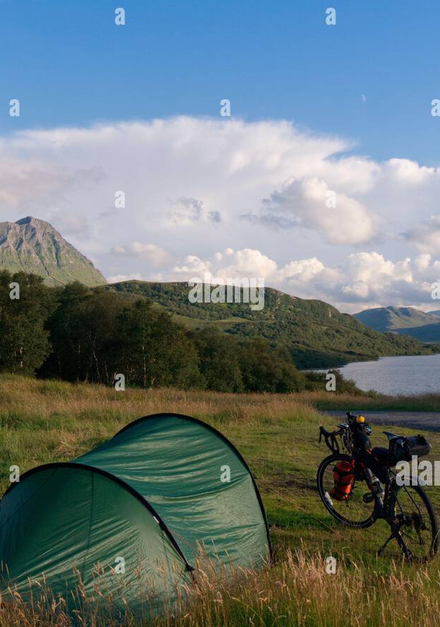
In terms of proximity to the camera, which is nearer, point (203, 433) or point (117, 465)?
point (117, 465)

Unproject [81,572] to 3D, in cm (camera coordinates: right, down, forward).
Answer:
(-130, 245, 521)

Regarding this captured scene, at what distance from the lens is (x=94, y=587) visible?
4730 mm

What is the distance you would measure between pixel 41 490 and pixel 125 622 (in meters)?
1.70

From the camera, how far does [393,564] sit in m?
5.58

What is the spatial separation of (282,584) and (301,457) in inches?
343

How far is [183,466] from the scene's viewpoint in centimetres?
717

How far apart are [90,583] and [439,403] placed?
23.3m

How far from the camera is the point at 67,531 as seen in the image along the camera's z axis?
545 cm

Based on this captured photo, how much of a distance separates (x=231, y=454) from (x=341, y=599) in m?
3.53

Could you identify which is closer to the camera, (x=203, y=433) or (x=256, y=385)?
(x=203, y=433)

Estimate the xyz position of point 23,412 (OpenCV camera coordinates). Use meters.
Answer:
(-5.97, 3.04, 16.90)

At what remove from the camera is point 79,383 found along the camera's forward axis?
29.0 metres

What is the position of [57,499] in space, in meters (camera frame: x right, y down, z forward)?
(-1.65, 1.90, 5.63)

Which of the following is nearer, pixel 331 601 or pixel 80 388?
pixel 331 601

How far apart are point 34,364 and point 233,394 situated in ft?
118

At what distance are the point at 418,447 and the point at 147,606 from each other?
3.93 meters

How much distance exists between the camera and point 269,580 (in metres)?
4.98

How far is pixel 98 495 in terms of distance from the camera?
562cm

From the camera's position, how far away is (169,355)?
58.8m

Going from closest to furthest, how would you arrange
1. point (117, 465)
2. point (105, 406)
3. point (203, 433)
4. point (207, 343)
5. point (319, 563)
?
point (319, 563) < point (117, 465) < point (203, 433) < point (105, 406) < point (207, 343)

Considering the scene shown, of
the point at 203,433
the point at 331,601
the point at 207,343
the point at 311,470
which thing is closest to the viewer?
the point at 331,601

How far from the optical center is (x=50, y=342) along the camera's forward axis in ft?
205
